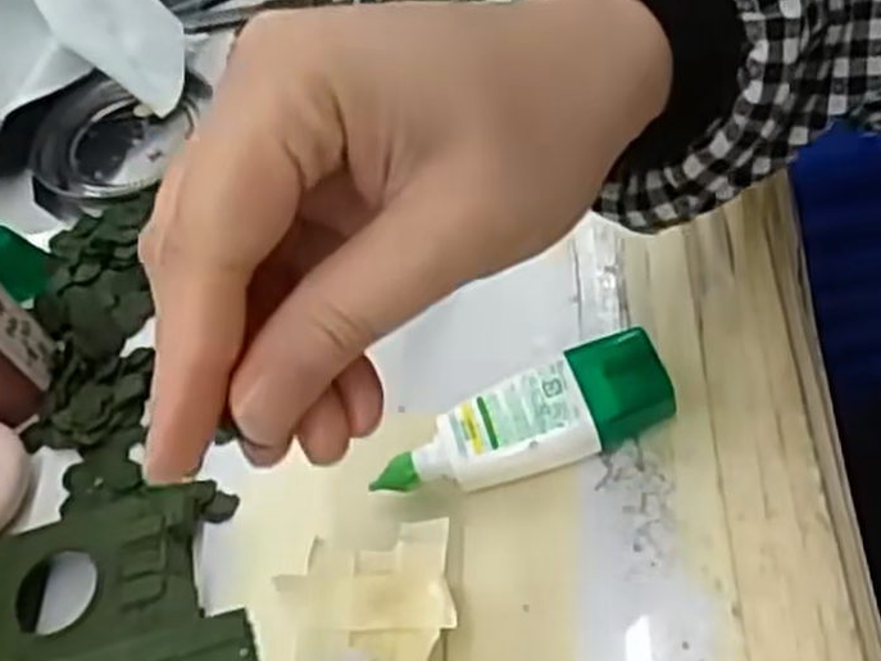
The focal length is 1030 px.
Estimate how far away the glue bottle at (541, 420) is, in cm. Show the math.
Edge pixels: (371, 489), (657, 352)
True size: about 10.3 cm
Apparent size = sqrt((657 - 371)^2 + (489 - 352)^2) = 317 px
Depth = focal length * true size / apparent size = 1030 * 10.3 / 317 = 33.5 cm
